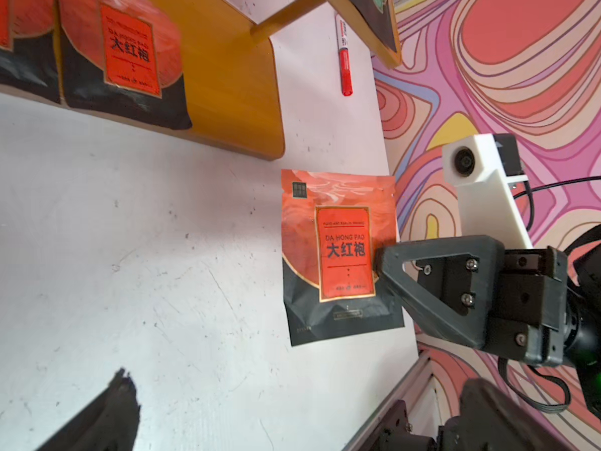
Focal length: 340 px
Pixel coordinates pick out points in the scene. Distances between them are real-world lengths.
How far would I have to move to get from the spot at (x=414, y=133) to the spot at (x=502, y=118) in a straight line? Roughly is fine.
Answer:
approx. 16 centimeters
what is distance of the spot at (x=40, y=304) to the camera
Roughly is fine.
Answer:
approx. 17 centimeters
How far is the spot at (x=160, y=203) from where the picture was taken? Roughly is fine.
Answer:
approx. 23 centimeters
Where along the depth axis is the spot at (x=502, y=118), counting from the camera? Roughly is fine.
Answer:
approx. 63 centimeters
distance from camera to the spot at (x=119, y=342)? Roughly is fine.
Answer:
approx. 20 centimeters
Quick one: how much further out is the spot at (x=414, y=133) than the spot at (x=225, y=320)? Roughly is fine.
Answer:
approx. 46 centimeters
